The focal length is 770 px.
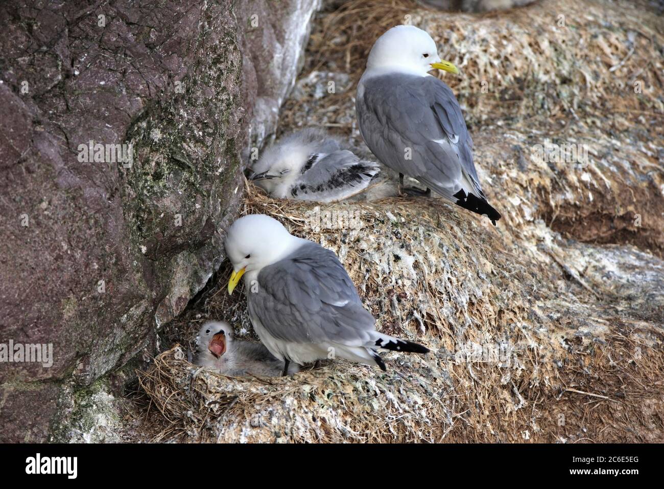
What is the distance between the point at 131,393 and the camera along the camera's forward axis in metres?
4.39

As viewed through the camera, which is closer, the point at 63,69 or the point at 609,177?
the point at 63,69

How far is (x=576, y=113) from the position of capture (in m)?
6.90

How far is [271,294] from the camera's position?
14.6 ft

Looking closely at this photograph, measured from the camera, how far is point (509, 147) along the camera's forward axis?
6273 millimetres

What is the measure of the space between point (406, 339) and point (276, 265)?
94 centimetres

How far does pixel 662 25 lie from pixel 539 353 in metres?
4.42

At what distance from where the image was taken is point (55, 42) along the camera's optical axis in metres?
3.81

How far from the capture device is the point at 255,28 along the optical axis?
5785 mm

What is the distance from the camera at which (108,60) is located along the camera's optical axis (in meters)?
3.97

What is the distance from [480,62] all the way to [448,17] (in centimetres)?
64

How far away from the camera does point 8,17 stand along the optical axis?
12.1ft

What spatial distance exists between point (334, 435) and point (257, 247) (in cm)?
116

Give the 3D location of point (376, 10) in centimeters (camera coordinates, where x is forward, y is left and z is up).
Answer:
(736, -43, 225)

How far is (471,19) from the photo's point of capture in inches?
281

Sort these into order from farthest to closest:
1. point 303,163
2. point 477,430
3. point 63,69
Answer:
point 303,163, point 477,430, point 63,69

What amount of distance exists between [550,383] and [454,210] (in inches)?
55.0

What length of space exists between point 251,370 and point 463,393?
1.34 m

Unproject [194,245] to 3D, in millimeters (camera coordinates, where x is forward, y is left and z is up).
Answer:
(4688, 843, -8)

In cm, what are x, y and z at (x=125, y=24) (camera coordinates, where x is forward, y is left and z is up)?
(402, 108, 115)

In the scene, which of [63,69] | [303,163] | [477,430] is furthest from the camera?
[303,163]

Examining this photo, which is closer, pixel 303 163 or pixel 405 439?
pixel 405 439
